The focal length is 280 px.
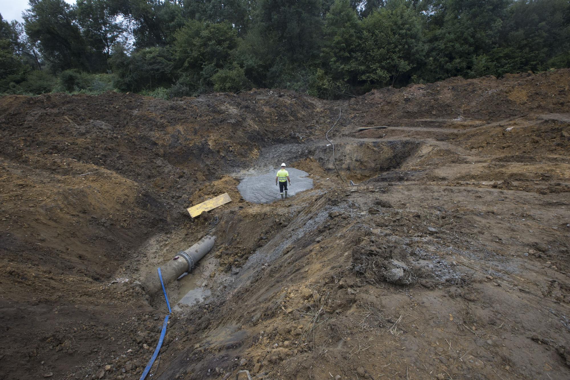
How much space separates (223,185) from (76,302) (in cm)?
586

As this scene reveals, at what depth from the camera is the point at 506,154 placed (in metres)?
9.05

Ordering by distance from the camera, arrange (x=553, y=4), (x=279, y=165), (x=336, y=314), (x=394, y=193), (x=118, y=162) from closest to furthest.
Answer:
1. (x=336, y=314)
2. (x=394, y=193)
3. (x=118, y=162)
4. (x=279, y=165)
5. (x=553, y=4)

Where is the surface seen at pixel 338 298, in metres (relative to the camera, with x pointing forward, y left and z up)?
(3.57, -0.68, -1.38)

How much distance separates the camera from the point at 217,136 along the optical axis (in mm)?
12875

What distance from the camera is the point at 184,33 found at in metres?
20.9

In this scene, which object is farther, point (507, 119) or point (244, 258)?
point (507, 119)

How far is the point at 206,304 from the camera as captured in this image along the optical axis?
6504 mm

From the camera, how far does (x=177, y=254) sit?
7703 mm

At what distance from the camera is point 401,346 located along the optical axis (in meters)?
2.87

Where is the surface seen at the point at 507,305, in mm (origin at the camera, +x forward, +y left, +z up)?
(3268, -2600, -1349)

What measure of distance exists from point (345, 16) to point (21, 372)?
2178cm

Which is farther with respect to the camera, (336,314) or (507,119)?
(507,119)

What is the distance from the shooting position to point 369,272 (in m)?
3.76

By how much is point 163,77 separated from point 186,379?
23.2m

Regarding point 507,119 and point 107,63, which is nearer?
point 507,119

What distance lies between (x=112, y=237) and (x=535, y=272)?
904 centimetres

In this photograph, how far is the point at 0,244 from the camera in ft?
19.2

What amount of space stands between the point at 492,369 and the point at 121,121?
46.0 feet

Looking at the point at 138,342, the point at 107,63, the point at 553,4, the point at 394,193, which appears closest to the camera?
the point at 138,342

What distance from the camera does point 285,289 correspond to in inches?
170

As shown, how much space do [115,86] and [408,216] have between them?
22726 millimetres

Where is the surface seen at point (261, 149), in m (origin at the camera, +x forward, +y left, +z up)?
(13.62, 1.16, 1.99)
